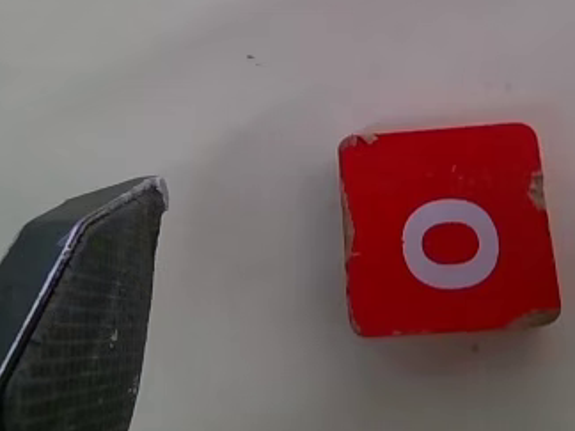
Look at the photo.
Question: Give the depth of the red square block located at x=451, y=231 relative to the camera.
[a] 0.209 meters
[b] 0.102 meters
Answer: [b]

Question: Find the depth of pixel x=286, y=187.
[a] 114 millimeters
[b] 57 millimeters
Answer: [a]

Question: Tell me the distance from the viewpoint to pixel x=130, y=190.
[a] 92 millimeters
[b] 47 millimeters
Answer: [a]

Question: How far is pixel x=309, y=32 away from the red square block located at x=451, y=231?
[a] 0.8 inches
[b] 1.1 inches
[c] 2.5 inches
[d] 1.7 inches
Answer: [d]

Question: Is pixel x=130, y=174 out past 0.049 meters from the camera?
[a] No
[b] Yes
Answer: [b]

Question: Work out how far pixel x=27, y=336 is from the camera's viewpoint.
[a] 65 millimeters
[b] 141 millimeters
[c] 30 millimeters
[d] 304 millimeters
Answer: [a]

